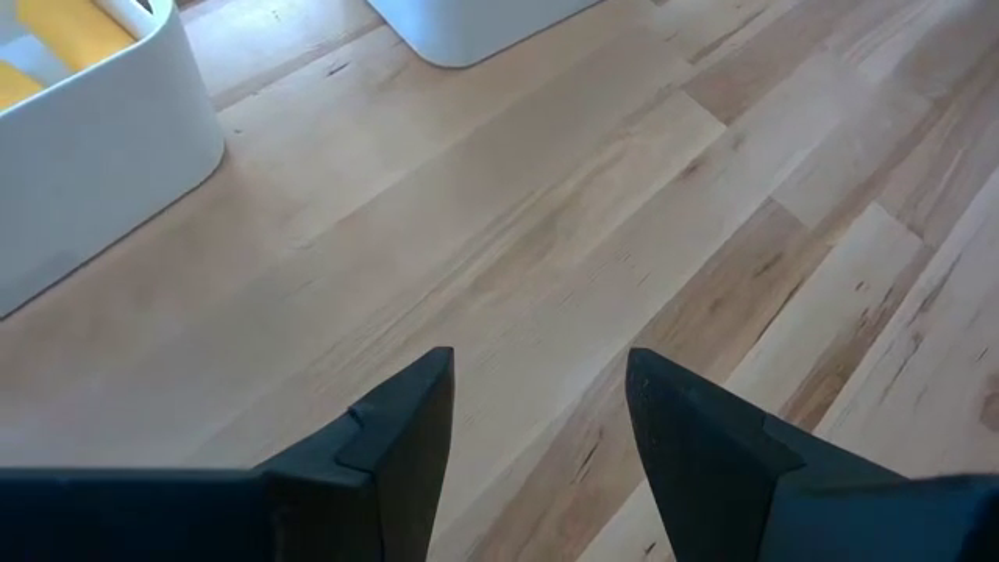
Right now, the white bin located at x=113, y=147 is 18.9 centimeters from the gripper tips.
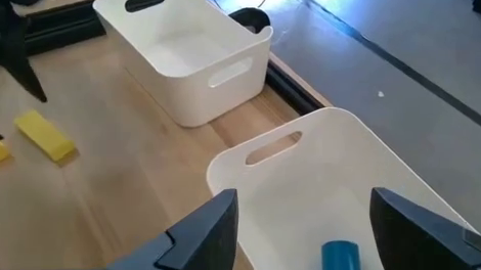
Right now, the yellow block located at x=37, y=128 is 36.5 centimeters from the gripper tips.
